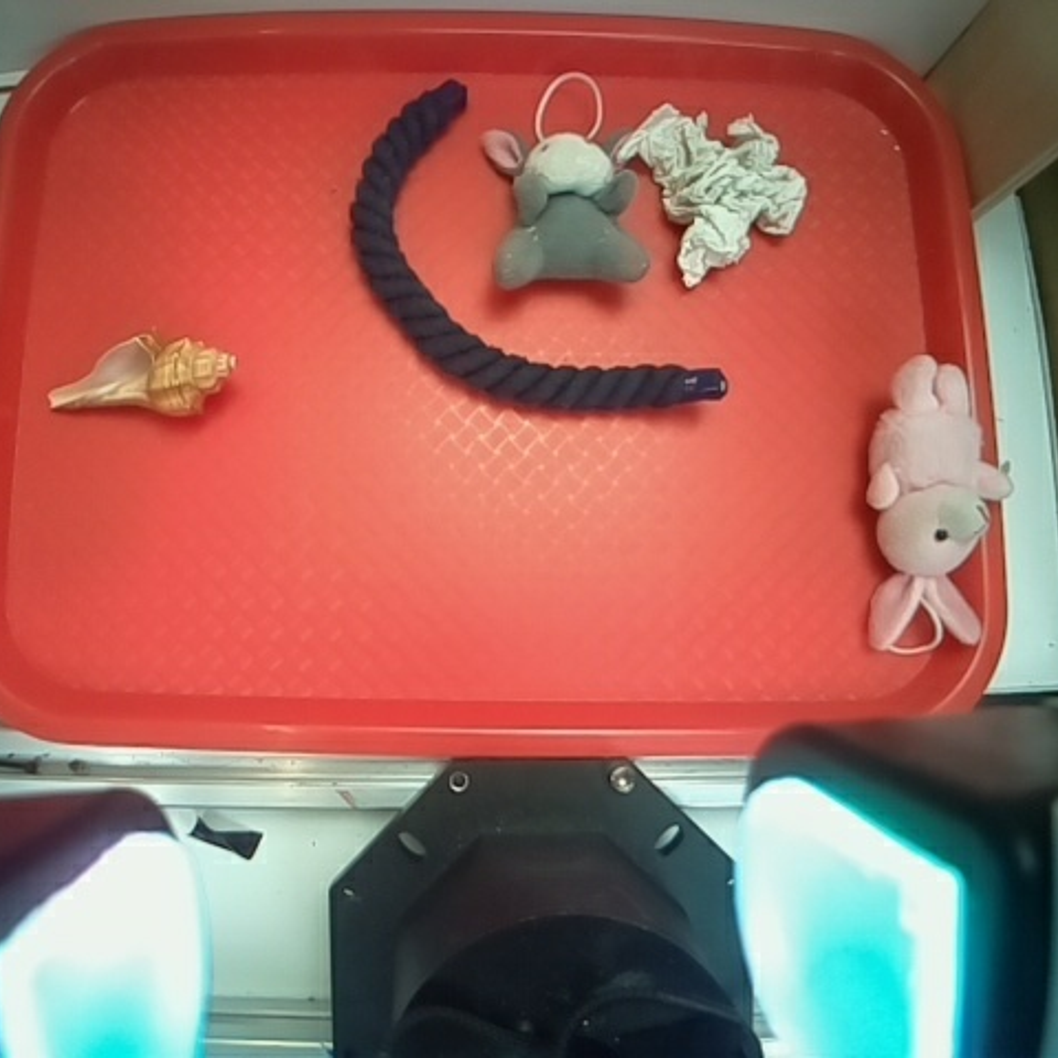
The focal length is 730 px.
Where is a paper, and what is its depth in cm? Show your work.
Position in the image: (717, 186)
Endpoints: (665, 204), (776, 141)
Size in the image = √((776 - 665)² + (204 - 141)²) = 128 px
Real size ≈ 5.4 cm
Depth = focal length × real size / size in the image = 730 × 5.4 / 128 = 30.8 cm
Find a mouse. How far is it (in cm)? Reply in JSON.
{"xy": [563, 217], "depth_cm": 27.0}
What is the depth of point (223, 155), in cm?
29.6
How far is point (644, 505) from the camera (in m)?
0.288
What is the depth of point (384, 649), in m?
0.280
